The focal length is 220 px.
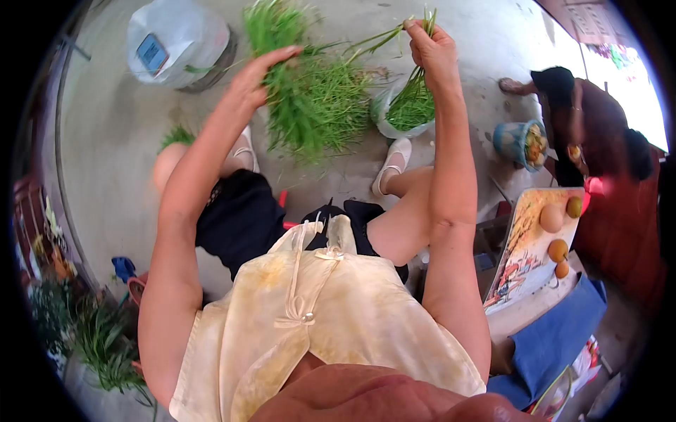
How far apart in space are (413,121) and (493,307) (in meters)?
0.69

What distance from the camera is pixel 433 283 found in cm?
26.8

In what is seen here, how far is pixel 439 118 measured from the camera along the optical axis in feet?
0.92

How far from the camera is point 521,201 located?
36.3 centimetres

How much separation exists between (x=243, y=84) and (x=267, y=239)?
34.7cm

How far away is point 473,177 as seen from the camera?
0.29 meters

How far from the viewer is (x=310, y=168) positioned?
0.81 metres

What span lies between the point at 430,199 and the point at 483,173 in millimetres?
774

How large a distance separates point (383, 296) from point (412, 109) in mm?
681

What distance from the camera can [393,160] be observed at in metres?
0.78

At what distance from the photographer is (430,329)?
0.19 metres

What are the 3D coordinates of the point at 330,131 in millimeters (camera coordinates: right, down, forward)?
(-40, -269, 748)

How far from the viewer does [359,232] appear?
50.7 centimetres

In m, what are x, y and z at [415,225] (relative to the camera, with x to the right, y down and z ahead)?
(0.153, 0.040, 0.431)

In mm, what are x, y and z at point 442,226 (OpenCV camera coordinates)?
(169, 34, 334)

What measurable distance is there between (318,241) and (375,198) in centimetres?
48.1

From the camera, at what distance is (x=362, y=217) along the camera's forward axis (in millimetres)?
551

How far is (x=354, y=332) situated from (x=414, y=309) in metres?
0.08
